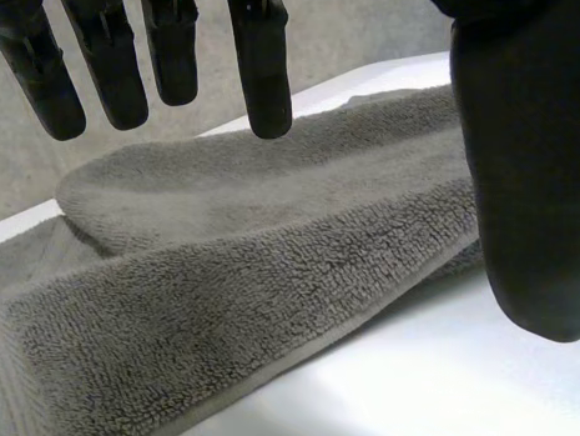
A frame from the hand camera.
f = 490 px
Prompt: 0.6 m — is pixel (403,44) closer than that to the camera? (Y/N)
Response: N

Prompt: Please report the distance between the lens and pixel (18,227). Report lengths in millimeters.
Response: Its depth is about 596 mm.

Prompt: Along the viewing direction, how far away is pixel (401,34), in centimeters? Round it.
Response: Around 112 cm.

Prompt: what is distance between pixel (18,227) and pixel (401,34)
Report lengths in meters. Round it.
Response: Best guess: 0.89 m.

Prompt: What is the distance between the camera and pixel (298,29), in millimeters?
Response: Pixel (298,29) sits about 929 mm away.

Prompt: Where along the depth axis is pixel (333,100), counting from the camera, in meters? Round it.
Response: It's roughly 0.79 m from the lens.

